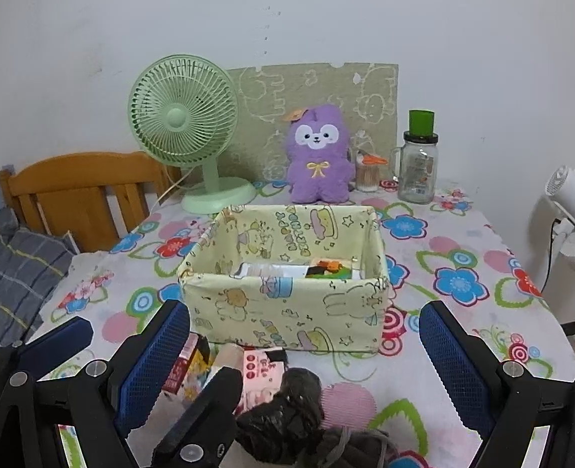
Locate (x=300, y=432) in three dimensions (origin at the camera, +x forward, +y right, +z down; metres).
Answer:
(0.188, 0.007, 0.142)

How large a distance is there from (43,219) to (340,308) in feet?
4.088

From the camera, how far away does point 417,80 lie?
1.945 feet

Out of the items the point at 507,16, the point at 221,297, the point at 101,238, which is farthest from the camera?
the point at 101,238

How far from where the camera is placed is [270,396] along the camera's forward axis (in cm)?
25.2

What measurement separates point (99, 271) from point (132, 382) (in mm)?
485

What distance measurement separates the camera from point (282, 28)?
582 millimetres

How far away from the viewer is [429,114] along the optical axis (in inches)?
20.04

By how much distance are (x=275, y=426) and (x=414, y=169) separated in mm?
520

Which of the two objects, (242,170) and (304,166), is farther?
(242,170)

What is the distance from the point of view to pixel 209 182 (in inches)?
25.89

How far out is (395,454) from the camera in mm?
195

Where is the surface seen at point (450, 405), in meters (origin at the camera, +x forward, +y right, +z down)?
(0.223, 0.146, 0.161)

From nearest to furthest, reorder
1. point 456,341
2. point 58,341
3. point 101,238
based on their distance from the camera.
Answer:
point 456,341
point 58,341
point 101,238

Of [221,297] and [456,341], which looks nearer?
[456,341]

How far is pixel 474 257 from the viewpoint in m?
0.413

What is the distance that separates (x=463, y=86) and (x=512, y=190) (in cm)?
32.1

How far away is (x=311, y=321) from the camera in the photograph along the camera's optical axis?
276 millimetres

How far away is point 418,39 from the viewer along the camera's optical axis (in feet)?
1.787

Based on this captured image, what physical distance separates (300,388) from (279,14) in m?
0.702

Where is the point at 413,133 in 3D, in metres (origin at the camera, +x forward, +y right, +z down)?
(0.540, 0.243, -0.193)

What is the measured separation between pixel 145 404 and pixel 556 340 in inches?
15.93

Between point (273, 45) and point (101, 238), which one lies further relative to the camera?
point (101, 238)
